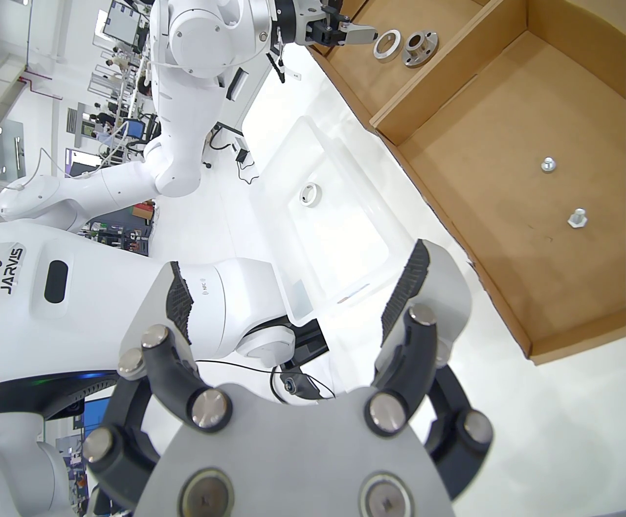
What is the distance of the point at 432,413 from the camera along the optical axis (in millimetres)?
290

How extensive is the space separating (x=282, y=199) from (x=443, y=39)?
389 millimetres

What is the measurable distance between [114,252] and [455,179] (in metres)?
0.553

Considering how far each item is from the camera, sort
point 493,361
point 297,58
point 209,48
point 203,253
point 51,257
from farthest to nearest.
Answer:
point 203,253
point 297,58
point 51,257
point 209,48
point 493,361

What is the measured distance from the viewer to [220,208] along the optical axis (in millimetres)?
2456

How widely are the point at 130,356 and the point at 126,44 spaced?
6.024 m

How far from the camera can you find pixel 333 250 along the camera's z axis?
44.0 cm

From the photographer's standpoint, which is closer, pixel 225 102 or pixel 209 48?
pixel 209 48

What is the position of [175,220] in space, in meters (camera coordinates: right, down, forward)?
(-1.897, -0.457, 3.513)

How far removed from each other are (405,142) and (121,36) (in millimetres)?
5957

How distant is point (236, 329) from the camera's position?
1.597 feet

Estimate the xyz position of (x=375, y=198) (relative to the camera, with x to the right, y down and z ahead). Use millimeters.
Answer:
(121, -87, 384)

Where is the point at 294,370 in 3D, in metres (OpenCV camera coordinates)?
(-0.033, 0.500, 0.967)

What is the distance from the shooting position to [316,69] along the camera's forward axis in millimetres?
516

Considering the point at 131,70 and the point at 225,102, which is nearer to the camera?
the point at 225,102

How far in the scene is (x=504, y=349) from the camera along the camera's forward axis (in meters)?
0.245

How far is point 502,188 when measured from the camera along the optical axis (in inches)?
10.15

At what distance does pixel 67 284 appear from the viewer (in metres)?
0.328

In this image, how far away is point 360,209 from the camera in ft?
1.320

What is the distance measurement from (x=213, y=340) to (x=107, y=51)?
6139 millimetres

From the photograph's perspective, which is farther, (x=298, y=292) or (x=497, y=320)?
(x=298, y=292)

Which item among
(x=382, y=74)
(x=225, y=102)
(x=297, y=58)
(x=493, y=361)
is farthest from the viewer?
(x=225, y=102)

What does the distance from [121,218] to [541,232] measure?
4.998 metres
